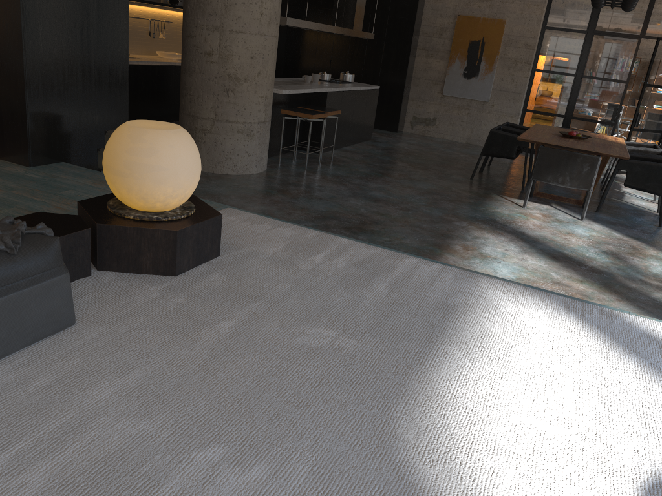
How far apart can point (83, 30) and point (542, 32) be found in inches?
351

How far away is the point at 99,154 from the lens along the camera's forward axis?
14.3 feet

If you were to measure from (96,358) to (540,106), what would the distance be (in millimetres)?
10709

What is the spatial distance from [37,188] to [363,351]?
2630mm

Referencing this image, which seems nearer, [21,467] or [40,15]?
[21,467]

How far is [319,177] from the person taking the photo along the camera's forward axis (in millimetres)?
7028

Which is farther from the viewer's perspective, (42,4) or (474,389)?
(42,4)

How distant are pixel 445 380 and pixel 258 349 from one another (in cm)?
71

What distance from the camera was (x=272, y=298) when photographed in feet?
8.54

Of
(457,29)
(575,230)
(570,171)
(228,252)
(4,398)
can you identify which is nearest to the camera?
(4,398)

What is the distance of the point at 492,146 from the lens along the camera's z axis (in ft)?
25.9

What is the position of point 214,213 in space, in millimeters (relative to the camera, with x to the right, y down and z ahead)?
(-594, -177, 2933)

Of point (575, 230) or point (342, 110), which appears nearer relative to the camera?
point (575, 230)

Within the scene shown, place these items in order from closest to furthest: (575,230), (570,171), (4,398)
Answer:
(4,398), (575,230), (570,171)

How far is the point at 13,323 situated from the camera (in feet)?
6.29

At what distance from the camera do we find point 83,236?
8.18ft

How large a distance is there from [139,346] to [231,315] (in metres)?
0.43

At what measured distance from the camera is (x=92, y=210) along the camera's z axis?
273 cm

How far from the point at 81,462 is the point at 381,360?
3.64 ft

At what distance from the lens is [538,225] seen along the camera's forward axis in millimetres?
6203

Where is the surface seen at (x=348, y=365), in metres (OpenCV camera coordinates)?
(0.07, 0.44, 2.15)

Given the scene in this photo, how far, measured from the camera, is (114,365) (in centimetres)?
196

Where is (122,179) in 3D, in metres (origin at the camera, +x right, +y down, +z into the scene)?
(-0.95, -0.32, 2.62)
